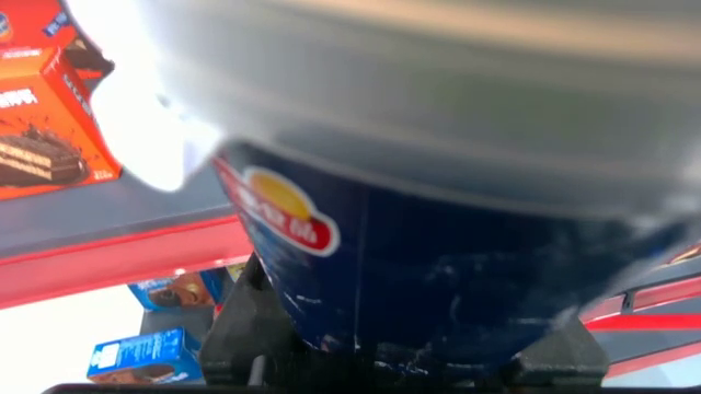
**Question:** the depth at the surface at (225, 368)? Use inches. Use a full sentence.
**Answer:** The distance from the camera to the surface at (225, 368) is 2.6 in.

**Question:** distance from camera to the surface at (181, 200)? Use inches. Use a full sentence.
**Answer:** Along the camera's viewing axis, the surface at (181, 200) is 10.7 in out.

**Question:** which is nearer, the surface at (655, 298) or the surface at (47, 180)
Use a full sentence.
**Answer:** For the surface at (655, 298) versus the surface at (47, 180), closer to the camera is the surface at (47, 180).

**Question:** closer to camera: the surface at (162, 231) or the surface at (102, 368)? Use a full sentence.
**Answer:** Between the surface at (162, 231) and the surface at (102, 368), the lens is nearest to the surface at (162, 231).

